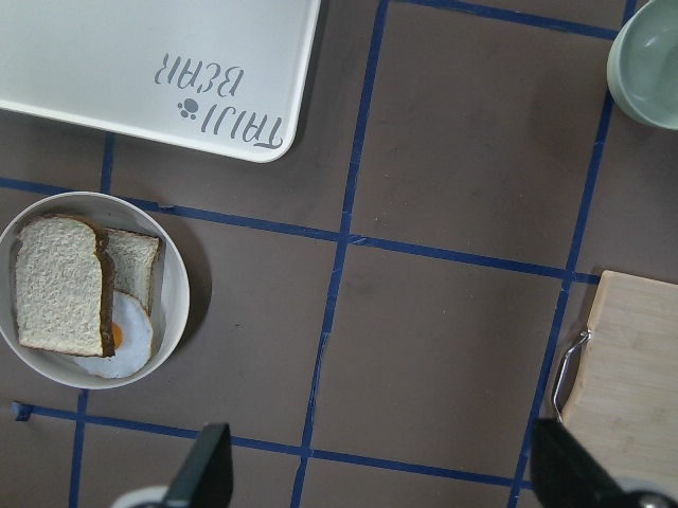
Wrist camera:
Q: Looking at the image, is the fried egg situated on the gripper's left or right?
A: left
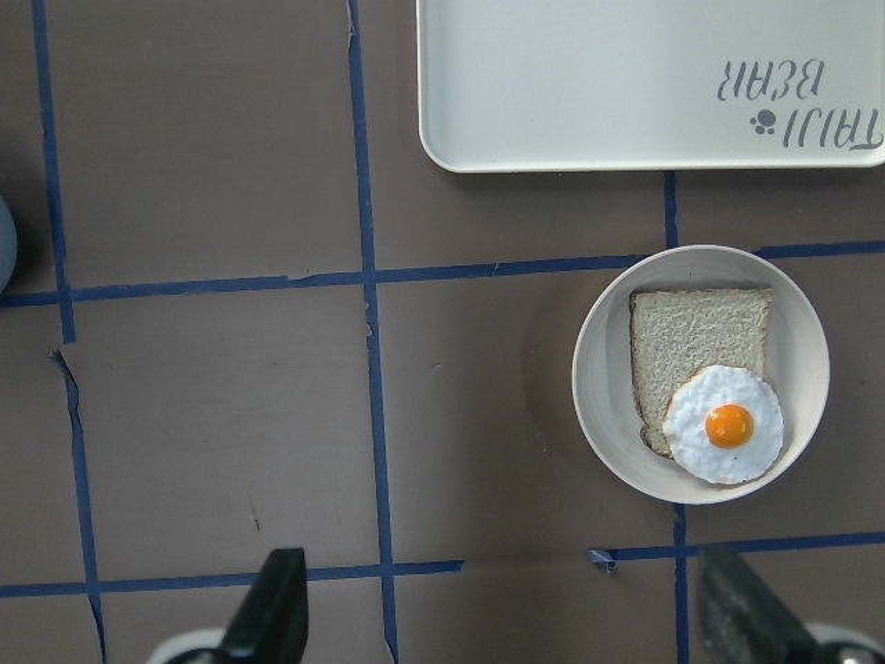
Q: Looking at the image, is the fried egg situated on the gripper's left or right?
A: right
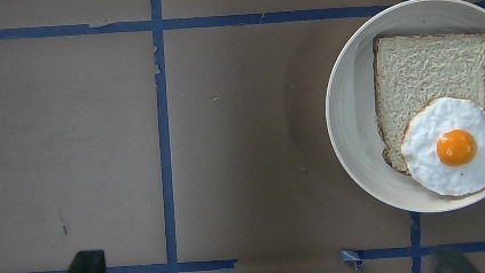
Q: Looking at the image, is the fried egg situated on the gripper's left or right?
A: right
